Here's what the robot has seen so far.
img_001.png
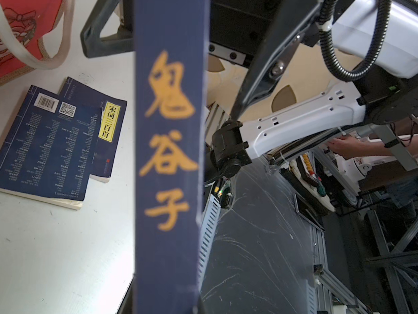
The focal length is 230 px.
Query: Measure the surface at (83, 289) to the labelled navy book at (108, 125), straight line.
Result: 27.7 centimeters
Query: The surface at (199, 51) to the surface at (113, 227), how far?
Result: 37.3 centimeters
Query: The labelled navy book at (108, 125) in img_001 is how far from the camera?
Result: 42.7 centimeters
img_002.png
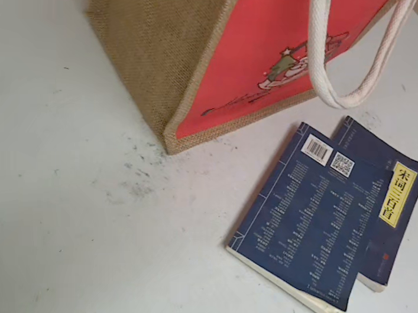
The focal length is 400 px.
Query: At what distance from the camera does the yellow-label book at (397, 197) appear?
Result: 44.8 centimeters
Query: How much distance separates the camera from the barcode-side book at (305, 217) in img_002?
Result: 40.8 centimeters
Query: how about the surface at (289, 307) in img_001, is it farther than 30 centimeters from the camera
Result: yes
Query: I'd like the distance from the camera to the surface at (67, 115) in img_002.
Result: 43.1 centimeters
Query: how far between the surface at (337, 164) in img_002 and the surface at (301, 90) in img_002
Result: 10.6 centimeters
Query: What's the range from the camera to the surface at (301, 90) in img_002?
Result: 49.9 centimeters
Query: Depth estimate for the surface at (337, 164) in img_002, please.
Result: 44.9 centimeters
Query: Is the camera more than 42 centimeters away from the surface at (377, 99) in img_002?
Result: yes
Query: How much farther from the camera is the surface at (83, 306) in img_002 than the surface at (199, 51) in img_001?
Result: 30.0 centimeters
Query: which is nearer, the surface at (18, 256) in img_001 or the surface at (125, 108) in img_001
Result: the surface at (18, 256) in img_001
